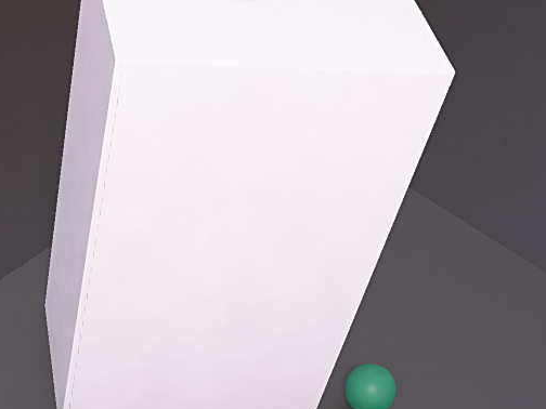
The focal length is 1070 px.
Question: Estimate the distance between the camera and the ball at (369,388). Use a full sentence.
Answer: Looking through the camera, the ball at (369,388) is about 1.37m away.

Question: In terms of distance to the camera, which is greater: the point at (209,88) or the point at (104,360)? Use a full sentence.
Answer: Of the point at (209,88) and the point at (104,360), the one with the larger depth is the point at (104,360).

Question: If you measured from the camera, would the point at (35,131) or the point at (169,35) be closer? Use a full sentence.
Answer: From the camera's viewpoint, the closer of the point at (35,131) and the point at (169,35) is the point at (169,35).

